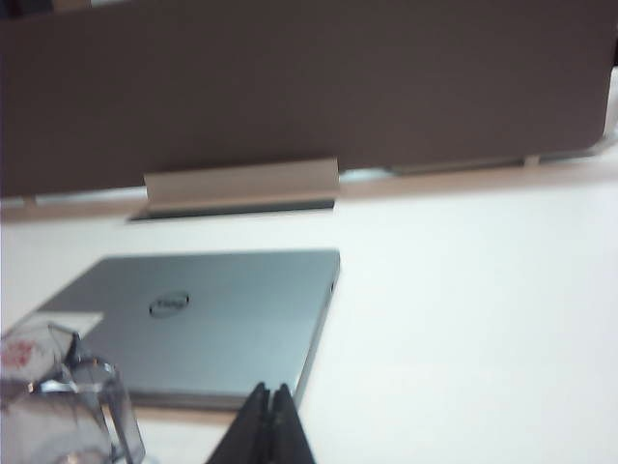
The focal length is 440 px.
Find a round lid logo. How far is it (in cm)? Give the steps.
Position in the image: (169, 305)
Edge pixels: (147, 311), (190, 299)
Size in pixels = sqrt((190 - 147)^2 + (311 - 299)^2) = 45 px
True size ≈ 4.4 cm
Depth = focal length * true size / size in pixels = 440 * 4.4 / 45 = 43.0 cm
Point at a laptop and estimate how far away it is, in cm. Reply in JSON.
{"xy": [233, 320], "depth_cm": 41.1}
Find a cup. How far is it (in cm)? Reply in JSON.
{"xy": [58, 407], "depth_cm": 24.0}
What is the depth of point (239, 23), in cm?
69.7
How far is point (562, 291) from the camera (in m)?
0.414
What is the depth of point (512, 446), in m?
0.278
